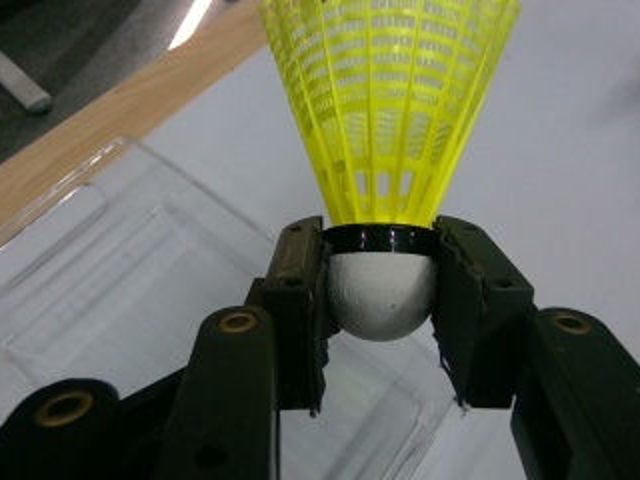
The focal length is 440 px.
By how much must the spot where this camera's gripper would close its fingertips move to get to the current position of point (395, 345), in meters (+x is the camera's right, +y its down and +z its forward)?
(0.036, 0.063, 0.176)

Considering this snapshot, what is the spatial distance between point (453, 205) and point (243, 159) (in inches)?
6.94

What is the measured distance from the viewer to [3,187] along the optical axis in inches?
15.23

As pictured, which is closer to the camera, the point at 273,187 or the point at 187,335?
the point at 187,335

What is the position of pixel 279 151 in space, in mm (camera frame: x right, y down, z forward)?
(-34, -75, 370)

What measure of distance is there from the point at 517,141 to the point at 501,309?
0.34 m

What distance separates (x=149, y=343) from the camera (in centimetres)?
29.7

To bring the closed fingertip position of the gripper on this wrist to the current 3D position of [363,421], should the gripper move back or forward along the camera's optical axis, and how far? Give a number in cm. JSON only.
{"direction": "forward", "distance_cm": 15.4}

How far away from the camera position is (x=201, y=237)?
333mm

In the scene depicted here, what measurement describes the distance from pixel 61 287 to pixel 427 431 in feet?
0.89

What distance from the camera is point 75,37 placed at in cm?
151.6

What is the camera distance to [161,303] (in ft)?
1.02

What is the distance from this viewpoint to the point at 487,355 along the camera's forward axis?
0.249 ft

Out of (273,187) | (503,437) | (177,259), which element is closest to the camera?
(503,437)

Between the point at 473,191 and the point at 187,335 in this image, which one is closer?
the point at 187,335

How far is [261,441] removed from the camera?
0.167ft

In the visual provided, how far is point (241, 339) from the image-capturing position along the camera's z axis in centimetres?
6.9

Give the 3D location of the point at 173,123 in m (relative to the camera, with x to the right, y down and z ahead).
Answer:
(-0.130, -0.104, 0.390)

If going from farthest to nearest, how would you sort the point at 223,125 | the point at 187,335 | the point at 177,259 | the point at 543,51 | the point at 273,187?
the point at 543,51 → the point at 223,125 → the point at 273,187 → the point at 177,259 → the point at 187,335

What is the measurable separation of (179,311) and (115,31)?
156.6 centimetres

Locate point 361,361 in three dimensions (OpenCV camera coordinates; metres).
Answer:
(0.027, 0.080, 0.285)

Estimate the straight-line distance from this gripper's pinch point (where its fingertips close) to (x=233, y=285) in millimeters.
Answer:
216

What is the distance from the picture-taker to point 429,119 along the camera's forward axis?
9.1 centimetres

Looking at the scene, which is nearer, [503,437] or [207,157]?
[503,437]

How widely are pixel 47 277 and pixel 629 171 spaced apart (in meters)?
0.46

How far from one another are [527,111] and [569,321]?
0.37 m

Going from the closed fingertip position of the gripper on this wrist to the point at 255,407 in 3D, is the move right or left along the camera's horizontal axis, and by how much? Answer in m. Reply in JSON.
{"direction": "left", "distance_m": 0.023}
